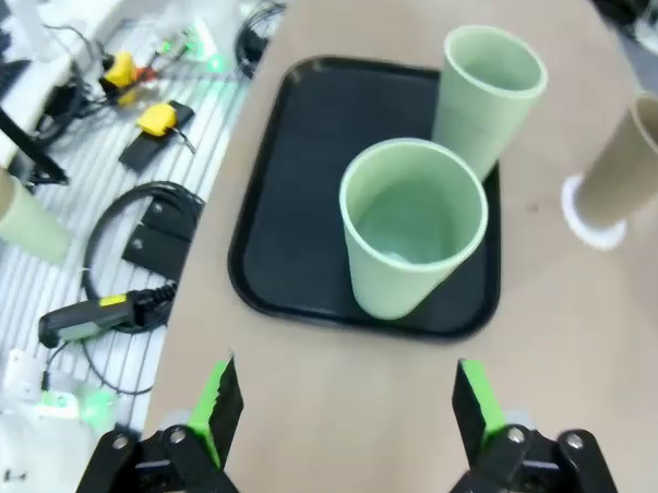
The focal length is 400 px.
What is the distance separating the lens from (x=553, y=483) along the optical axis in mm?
76

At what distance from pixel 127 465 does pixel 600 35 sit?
0.853 meters

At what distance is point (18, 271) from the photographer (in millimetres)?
547

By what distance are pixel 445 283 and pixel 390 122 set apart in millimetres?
201

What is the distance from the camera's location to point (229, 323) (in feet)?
1.175

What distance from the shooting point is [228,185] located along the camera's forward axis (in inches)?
16.38

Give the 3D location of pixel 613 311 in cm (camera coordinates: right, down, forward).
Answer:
(30.9, 6.9, 34.3)

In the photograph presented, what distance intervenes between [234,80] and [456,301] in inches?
22.50

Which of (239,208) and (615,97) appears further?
(615,97)

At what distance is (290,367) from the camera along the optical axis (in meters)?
0.341

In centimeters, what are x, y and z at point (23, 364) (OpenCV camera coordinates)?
(-49.0, 18.5, 47.1)

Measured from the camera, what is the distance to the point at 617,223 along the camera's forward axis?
35.3 cm

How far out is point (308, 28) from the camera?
52.0 centimetres

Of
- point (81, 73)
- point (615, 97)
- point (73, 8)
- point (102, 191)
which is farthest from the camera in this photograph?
point (73, 8)

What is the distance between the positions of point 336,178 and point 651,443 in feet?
1.530

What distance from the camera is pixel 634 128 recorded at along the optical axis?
258mm

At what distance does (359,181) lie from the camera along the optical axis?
0.798 ft

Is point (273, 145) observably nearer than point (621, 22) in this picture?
Yes

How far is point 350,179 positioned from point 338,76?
11.94 inches

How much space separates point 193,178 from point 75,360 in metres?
0.339

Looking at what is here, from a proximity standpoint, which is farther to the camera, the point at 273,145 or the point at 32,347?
the point at 32,347

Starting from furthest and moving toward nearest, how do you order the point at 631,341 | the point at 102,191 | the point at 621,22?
the point at 621,22
the point at 102,191
the point at 631,341

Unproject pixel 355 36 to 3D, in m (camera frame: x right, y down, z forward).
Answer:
(0.036, -0.303, 0.510)
